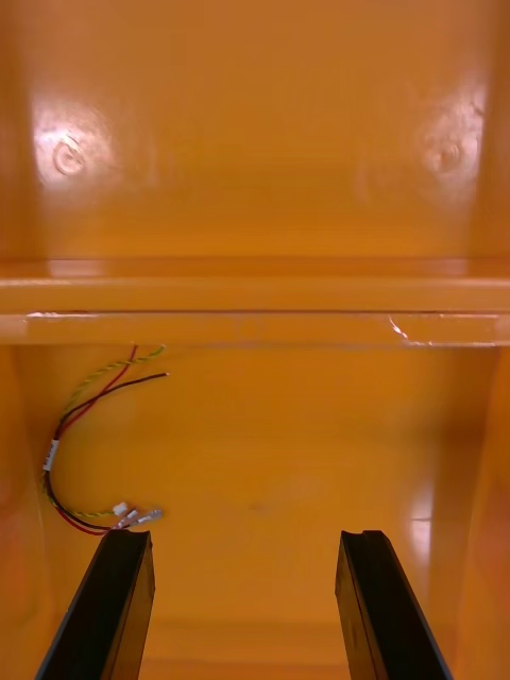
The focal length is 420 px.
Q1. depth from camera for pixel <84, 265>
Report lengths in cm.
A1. 22.7

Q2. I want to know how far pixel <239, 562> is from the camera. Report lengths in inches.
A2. 11.6

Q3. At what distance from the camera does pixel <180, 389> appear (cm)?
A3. 26.6

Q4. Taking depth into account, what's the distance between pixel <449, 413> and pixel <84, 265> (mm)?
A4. 238

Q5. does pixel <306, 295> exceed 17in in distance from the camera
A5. no

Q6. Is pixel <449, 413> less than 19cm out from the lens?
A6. no

